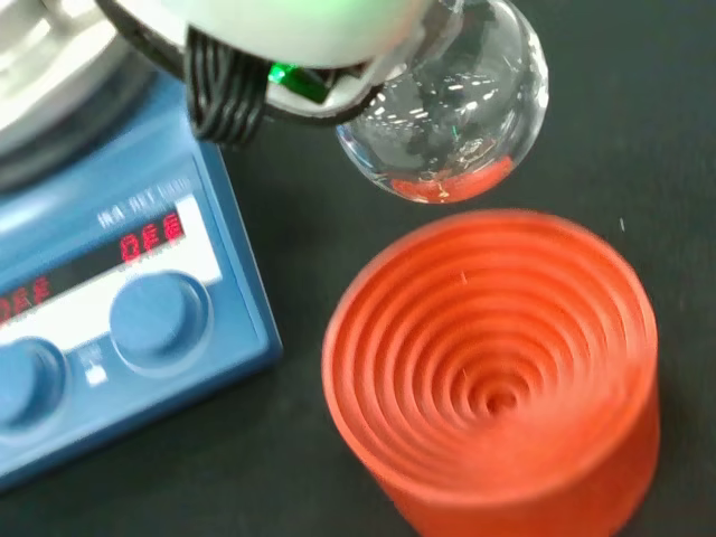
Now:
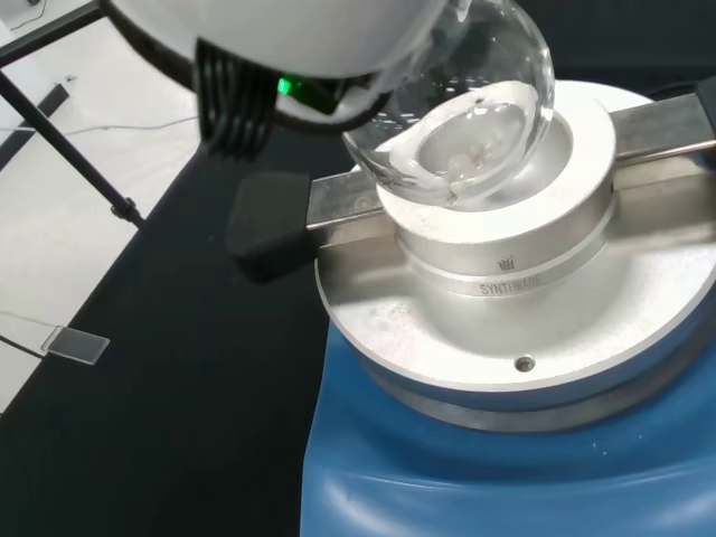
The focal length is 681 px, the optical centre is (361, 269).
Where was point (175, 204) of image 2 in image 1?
out of view
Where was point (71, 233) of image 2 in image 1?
out of view
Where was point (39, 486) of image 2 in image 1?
out of view
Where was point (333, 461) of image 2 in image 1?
out of view
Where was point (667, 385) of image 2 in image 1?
[122, 124]
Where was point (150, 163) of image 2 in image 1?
out of view
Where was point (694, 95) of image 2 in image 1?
out of view
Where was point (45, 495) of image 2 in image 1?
out of view
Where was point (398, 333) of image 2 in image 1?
out of view
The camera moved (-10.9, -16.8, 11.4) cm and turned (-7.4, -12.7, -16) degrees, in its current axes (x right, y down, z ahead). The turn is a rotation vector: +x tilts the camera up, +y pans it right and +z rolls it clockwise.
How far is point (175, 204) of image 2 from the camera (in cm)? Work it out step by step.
Match in image 1: out of view, so can't triangulate
Estimated depth ≈ 47.5 cm
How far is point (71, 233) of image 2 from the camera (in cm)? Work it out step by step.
Match in image 1: out of view, so can't triangulate
Estimated depth ≈ 206.1 cm
